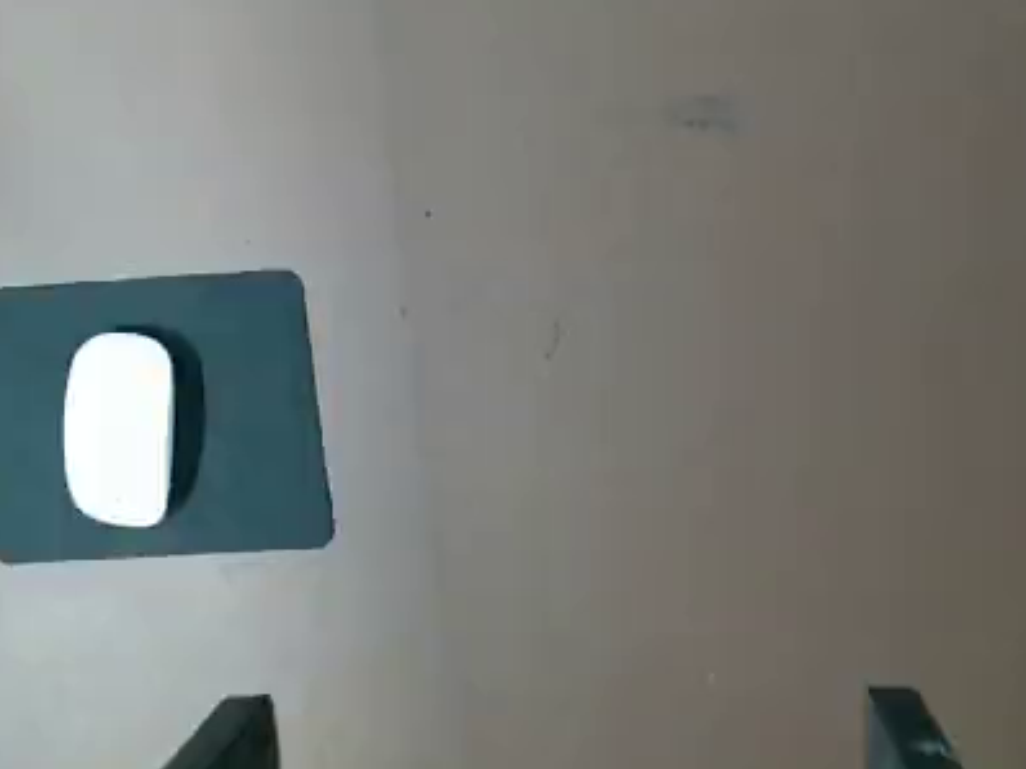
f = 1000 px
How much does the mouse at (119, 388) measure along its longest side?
I'd guess 0.110 meters.

